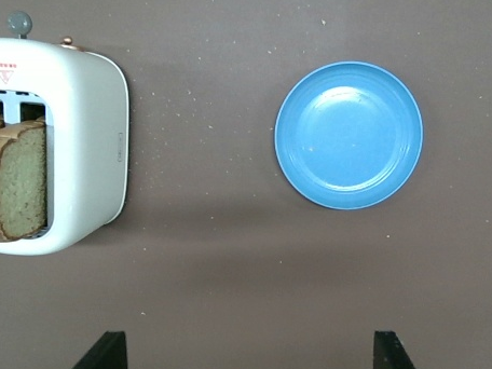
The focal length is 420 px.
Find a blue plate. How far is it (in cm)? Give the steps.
Position in the image: (347, 125)
Opposite edges: (274, 135), (422, 135)
Apparent size = 422 - 274 = 148 px
Physical size ≈ 19.9 cm
Depth = focal length × physical size / apparent size = 420 × 19.9 / 148 = 56.5 cm
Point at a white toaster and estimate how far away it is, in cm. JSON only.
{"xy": [14, 79], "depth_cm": 40.2}
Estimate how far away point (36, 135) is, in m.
0.404
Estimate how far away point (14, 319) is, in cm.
61.8
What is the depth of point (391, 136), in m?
0.570
